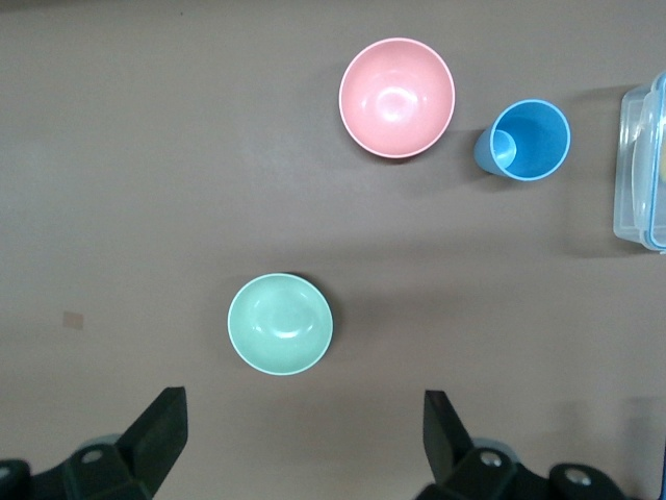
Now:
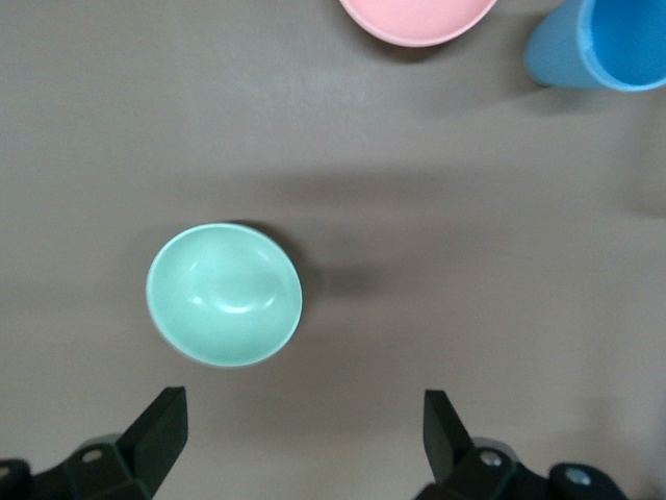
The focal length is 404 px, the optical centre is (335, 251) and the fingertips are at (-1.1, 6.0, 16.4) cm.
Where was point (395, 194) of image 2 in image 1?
[396, 250]
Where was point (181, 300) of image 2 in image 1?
[248, 328]
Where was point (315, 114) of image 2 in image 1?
[337, 199]
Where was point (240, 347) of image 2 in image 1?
[289, 361]
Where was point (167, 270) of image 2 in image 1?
[240, 306]
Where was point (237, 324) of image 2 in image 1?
[286, 345]
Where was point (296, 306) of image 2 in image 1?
[328, 331]
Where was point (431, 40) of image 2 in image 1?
[408, 153]
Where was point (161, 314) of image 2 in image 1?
[236, 338]
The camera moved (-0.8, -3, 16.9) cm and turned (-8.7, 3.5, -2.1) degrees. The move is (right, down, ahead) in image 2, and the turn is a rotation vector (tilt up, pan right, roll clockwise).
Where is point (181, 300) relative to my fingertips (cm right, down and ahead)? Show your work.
Same point in image 1: (248, 328)
Lens distortion: small
With the camera's turn undone = (248, 328) rotated by (8.7, -3.5, 2.1) degrees = (222, 263)
Shift in x = 222 − 181 = 41 px
Pixels from centre = 222 − 335 = -113 px
Depth = (focal length × move right − pixels from centre × move ahead) ÷ shift = (404 × (-0.8) − (-113) × 16.9) ÷ 41 = (-323.2 − (-1909.7)) ÷ 41 = 1586.5 ÷ 41 = 38.7 cm
Right of the camera = (x − centre x) × depth ÷ focal length = (181 − 335) × 38.7 ÷ 404 = -14.8 cm
Down from the camera = (y − centre y) × depth ÷ focal length = (300 − 251) × 38.7 ÷ 404 = 4.7 cm
From the fingertips = (right, down, depth) − fingertips = (-14.8, 4.7, 38.7) − (-1.1, 6.0, 16.4) = (-13.7, -1.3, 22.3) cm
If I closed now, would that point be between the fingertips? no
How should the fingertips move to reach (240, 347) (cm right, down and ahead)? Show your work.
Same point in image 1: (289, 361)
Lens distortion: small
With the camera's turn undone = (289, 361) rotated by (8.7, -3.5, 2.1) degrees = (263, 296)
Shift in y = 296 − 347 = -51 px
Pixels from centre = 296 − 251 = 45 px
Depth = (focal length × move down − pixels from centre × move ahead) ÷ shift = (404 × (-3) − 45 × 16.9) ÷ (-51) = (-1212 − 760.5) ÷ (-51) = -1972.5 ÷ (-51) = 38.7 cm
Right of the camera = (x − centre x) × depth ÷ focal length = (240 − 335) × 38.7 ÷ 404 = -9.1 cm
Down from the camera = (y − centre y) × depth ÷ focal length = (347 − 251) × 38.7 ÷ 404 = 9.2 cm
From the fingertips = (right, down, depth) − fingertips = (-9.1, 9.2, 38.7) − (-1.1, 6.0, 16.4) = (-8.0, 3.2, 22.3) cm
If I closed now, would that point be between the fingertips? no
